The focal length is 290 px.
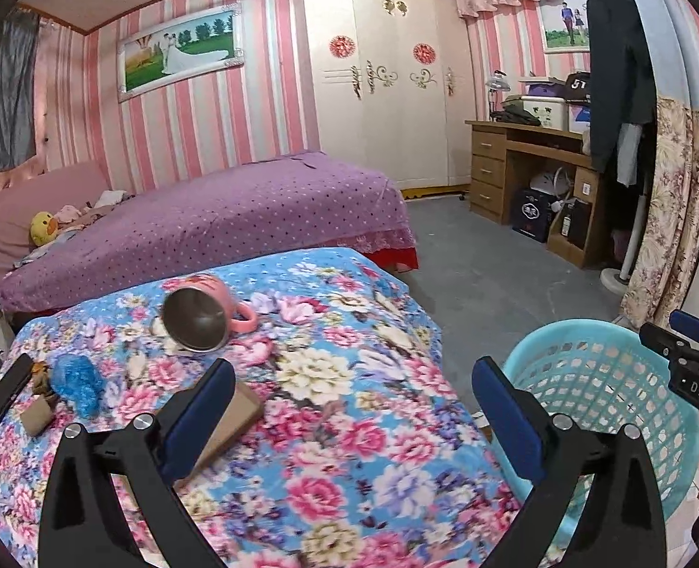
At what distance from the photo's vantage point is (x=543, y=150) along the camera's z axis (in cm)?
129.1

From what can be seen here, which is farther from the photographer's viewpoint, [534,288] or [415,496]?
[534,288]

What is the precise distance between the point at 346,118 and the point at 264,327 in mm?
2237

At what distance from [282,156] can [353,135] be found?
716 mm

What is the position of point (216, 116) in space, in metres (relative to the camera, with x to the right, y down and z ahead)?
(-1.274, -1.597, 2.246)

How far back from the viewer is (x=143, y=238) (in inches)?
32.97

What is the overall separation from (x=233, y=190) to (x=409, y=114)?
1.809 m

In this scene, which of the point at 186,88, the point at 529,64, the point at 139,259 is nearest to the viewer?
the point at 139,259

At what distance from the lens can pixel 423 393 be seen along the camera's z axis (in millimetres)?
214

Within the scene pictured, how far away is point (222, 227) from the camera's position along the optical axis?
892 millimetres

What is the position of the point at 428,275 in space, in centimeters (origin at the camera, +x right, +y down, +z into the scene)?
(38.0, -4.2, 136.5)

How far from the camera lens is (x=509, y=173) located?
5.504 ft

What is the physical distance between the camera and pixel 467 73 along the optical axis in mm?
2104

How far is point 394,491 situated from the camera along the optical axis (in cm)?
14.9

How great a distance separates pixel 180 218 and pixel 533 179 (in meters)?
2.114

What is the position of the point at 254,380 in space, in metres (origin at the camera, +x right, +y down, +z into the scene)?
(-0.087, 0.088, 0.245)

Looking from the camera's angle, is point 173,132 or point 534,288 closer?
point 534,288

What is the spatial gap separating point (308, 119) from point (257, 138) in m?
0.524

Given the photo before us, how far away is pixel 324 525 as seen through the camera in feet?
0.430

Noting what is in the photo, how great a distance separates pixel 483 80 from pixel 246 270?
2923 mm

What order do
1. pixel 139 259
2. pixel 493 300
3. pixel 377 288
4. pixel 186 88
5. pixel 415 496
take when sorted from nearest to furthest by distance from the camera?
pixel 415 496 < pixel 377 288 < pixel 139 259 < pixel 493 300 < pixel 186 88

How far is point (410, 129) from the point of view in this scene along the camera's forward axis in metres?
2.259

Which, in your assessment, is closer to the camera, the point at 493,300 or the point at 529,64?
the point at 493,300
